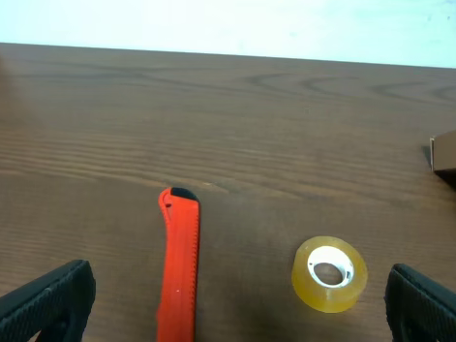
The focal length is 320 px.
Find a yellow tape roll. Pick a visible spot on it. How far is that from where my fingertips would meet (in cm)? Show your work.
Where the fingertips would meet: pixel (234, 279), depth ≈ 9.5 cm
Yellow tape roll: pixel (330, 298), depth ≈ 22.2 cm
Forward = object depth − fingertip depth = 22.2 − 9.5 = 12.7 cm
Right of the fingertips ≈ 6.7 cm
Down from the fingertips ≈ 5.9 cm
Total distance = √(forward² + right² + down²) = √(12.7² + 6.7² + 5.9²) = 15.5 cm
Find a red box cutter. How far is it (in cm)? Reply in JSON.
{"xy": [178, 202], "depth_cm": 28.4}
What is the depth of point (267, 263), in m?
0.259
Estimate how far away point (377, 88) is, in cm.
48.8
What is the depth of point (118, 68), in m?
0.529
